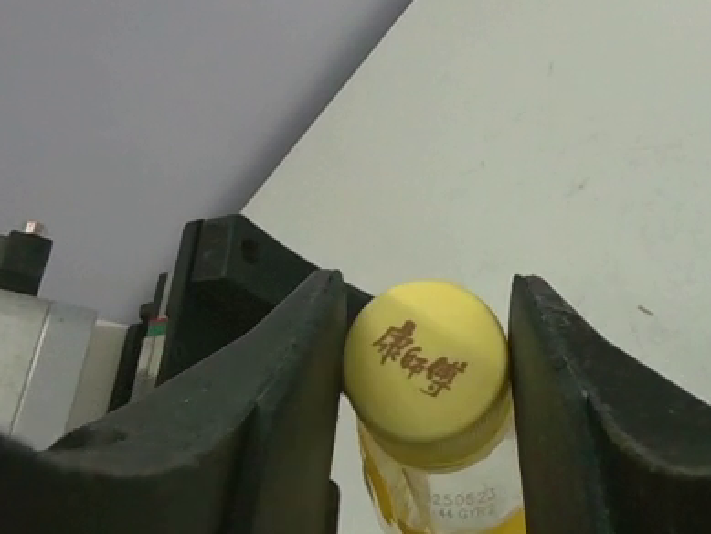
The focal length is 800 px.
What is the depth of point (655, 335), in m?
0.597
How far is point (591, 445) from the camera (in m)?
0.074
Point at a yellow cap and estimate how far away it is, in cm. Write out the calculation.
Location: (426, 355)
Edges: (426, 282), (426, 467)
Span in the image = 467 − 282 = 185 px
Physical span ≈ 3.1 cm
Distance from the camera = focal length × physical span ÷ span in the image = 800 × 3.1 ÷ 185 = 13.4 cm
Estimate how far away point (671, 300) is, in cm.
60.7
